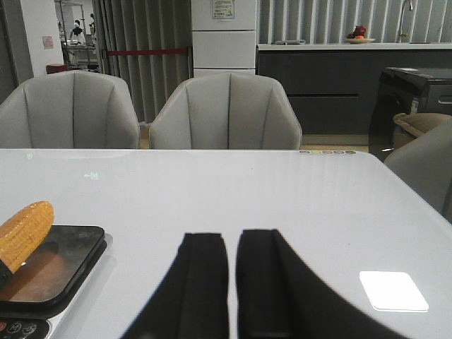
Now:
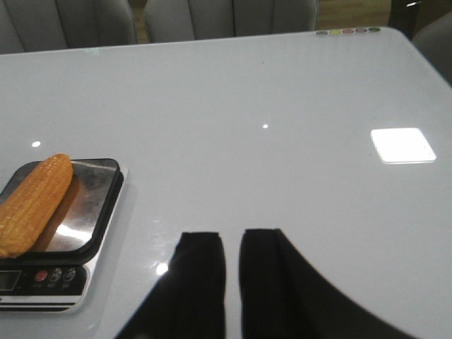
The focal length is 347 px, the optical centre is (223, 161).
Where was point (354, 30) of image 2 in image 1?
[332, 152]
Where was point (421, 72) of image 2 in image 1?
[394, 185]
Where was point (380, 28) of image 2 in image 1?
[355, 152]
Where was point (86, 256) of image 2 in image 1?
[52, 311]
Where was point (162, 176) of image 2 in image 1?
[144, 251]
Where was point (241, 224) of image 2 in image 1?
hidden
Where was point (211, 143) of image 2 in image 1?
[197, 226]
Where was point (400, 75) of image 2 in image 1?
[375, 186]
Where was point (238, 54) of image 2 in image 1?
[229, 161]
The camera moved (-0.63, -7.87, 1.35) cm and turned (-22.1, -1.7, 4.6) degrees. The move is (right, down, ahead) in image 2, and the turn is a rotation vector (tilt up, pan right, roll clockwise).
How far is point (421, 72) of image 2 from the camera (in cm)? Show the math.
Match in image 1: (394, 185)
Lens distortion: small
Corrected for the turn = (394, 185) rotated by (22.1, 1.7, -4.6) degrees = (413, 31)
Shift in y = 31 − 72 = -41 px
Pixels from centre = 31 − 161 = -130 px
Depth = (focal length × move down − pixels from centre × move ahead) ÷ shift = (347 × (-7.87) − (-130) × 1.35) ÷ (-41) = (-2730.89 − (-175.5)) ÷ (-41) = -2555.39 ÷ (-41) = 62.3 cm
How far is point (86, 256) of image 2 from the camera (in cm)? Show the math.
Match in image 1: (52, 311)
Lens distortion: small
Corrected for the turn = (52, 311) rotated by (22.1, 1.7, -4.6) degrees = (85, 179)
Shift in y = 179 − 256 = -77 px
Pixels from centre = 179 − 161 = 18 px
Depth = (focal length × move down − pixels from centre × move ahead) ÷ shift = (347 × (-7.87) − 18 × 1.35) ÷ (-77) = (-2730.89 − 24.3) ÷ (-77) = -2755.19 ÷ (-77) = 35.8 cm
